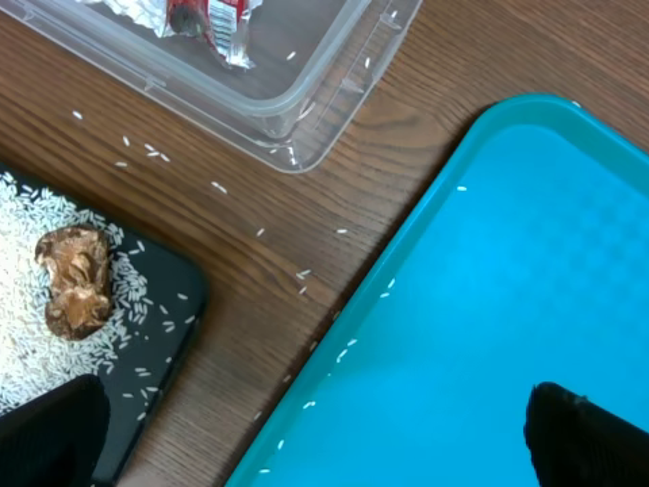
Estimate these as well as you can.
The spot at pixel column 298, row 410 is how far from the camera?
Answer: 27.5 cm.
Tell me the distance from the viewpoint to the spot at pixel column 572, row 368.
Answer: 28.3 cm.
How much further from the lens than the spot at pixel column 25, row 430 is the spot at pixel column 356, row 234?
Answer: Just about 20.9 cm.
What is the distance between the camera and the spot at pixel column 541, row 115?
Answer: About 27.4 cm from the camera.
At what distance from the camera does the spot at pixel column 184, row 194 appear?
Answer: Close to 27.2 cm.
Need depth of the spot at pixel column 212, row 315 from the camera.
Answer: 27.4 cm.
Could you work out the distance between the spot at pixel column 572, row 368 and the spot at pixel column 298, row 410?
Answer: Roughly 17.9 cm.
